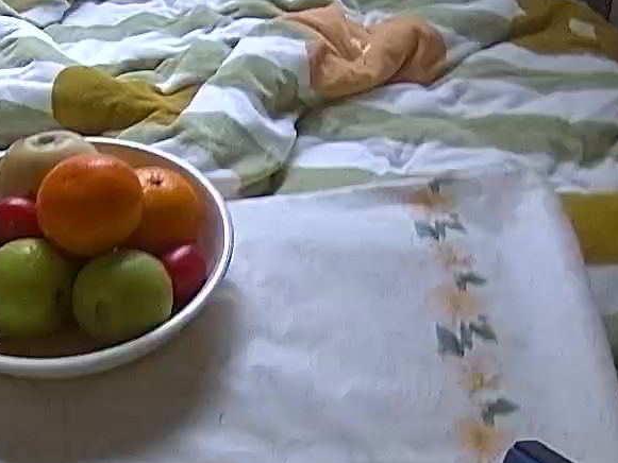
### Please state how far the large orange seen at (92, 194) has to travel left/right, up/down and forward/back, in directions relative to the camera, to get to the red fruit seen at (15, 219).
Left 48mm, down 11mm, forward 21mm.

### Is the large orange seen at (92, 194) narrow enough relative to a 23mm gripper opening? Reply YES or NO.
NO.

